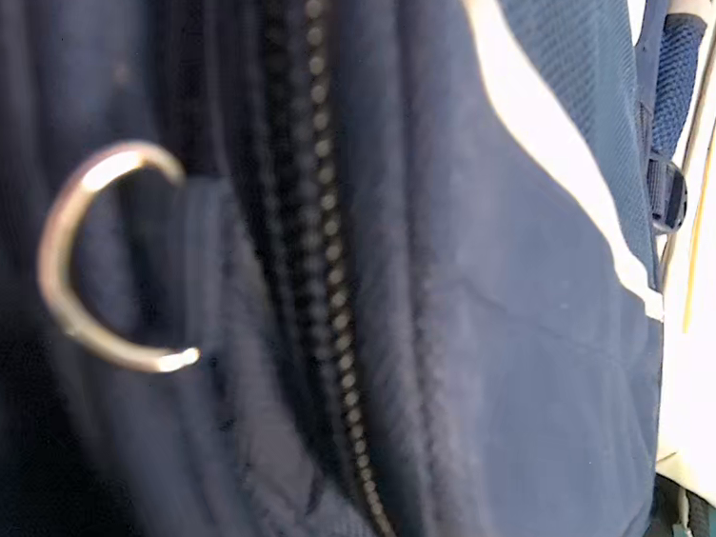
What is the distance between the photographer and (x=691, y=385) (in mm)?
355

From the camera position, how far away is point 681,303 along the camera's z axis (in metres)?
0.34

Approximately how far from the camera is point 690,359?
35.0 centimetres

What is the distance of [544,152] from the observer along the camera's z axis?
89mm

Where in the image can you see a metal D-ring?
(115, 265)
